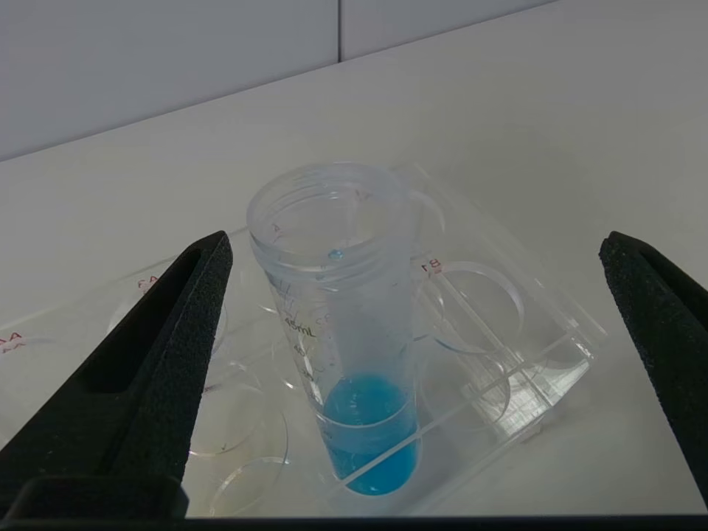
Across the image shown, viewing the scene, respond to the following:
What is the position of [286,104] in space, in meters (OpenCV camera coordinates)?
(-0.043, -0.104, 0.310)

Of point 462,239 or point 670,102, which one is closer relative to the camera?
point 462,239

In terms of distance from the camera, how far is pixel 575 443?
183mm

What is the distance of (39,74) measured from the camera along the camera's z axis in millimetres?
272

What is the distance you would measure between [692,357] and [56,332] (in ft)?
0.794

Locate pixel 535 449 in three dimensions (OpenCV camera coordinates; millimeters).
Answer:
(71, 72, 181)

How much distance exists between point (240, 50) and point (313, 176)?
117 millimetres

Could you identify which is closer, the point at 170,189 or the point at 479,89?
the point at 170,189

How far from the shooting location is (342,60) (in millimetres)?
341

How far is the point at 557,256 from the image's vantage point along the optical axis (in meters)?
0.237

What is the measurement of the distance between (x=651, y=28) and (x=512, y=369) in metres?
0.350

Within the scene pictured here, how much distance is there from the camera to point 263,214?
0.248 m

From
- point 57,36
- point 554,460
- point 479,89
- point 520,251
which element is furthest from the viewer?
point 479,89

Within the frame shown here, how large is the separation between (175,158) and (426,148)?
0.148 m

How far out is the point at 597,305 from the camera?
0.723ft

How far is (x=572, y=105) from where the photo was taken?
0.312 meters

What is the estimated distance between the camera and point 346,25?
322 mm

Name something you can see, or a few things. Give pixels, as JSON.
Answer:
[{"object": "clear tube rack", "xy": [504, 346]}]
